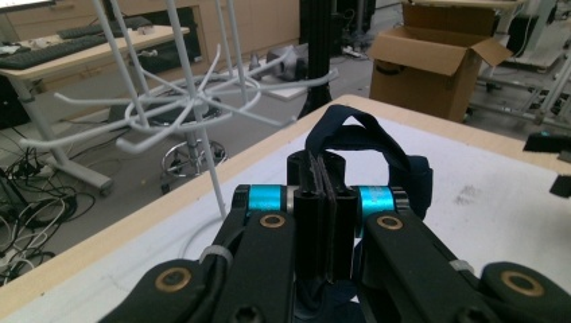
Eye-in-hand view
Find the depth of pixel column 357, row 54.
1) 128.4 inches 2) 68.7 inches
1) 128.4 inches
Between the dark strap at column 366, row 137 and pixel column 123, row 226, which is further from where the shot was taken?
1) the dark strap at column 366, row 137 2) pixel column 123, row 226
2) pixel column 123, row 226
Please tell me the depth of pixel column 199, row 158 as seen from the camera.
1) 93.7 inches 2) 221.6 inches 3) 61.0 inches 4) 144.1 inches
3) 61.0 inches
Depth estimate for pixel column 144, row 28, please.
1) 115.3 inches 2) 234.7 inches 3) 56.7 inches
3) 56.7 inches
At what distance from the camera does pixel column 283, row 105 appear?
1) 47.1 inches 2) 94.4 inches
2) 94.4 inches
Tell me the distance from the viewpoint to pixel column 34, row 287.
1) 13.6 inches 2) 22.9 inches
1) 13.6 inches
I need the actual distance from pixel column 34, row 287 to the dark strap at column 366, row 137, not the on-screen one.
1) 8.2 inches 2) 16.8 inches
2) 16.8 inches
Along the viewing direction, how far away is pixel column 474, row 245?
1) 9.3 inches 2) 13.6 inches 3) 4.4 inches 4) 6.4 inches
2) 13.6 inches
